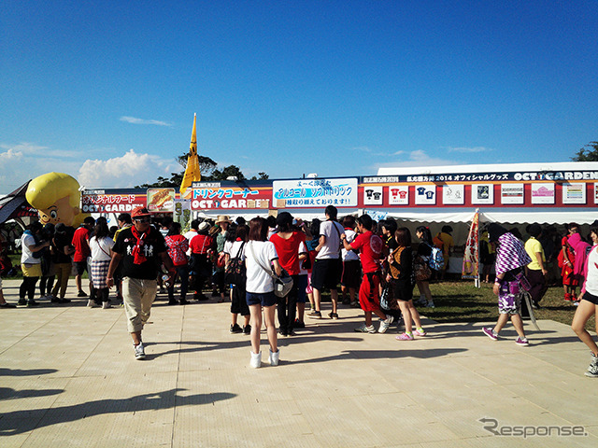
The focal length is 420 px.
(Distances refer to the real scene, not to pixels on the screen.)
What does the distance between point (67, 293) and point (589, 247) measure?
1210cm

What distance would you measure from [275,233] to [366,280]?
1584 mm

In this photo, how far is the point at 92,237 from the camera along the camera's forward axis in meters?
8.64

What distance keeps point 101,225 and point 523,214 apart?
1238cm

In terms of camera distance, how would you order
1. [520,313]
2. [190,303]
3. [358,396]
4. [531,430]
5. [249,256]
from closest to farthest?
[531,430]
[358,396]
[249,256]
[520,313]
[190,303]

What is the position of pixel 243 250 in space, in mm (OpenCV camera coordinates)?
(-777, 372, 5867)

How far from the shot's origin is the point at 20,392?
4223mm

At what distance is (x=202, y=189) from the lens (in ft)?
57.4

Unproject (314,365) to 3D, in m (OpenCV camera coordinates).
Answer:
(0.19, 1.71, 5.09)

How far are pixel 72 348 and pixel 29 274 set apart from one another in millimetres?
3976

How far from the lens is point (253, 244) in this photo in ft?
16.3

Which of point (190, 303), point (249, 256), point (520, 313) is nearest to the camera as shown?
point (249, 256)

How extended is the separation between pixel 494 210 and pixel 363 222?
983 centimetres

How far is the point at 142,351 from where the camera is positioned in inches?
209

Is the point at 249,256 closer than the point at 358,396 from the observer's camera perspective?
No

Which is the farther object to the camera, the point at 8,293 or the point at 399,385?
the point at 8,293

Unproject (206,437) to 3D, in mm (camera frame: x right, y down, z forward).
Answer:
(-732, 1699, 3342)

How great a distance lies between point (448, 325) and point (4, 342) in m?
6.94

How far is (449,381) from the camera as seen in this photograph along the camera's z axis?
4.57 m

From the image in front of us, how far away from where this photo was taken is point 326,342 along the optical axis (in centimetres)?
614

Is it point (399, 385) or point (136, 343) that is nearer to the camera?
point (399, 385)

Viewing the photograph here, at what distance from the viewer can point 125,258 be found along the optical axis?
17.4ft

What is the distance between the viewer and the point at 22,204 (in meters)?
22.8
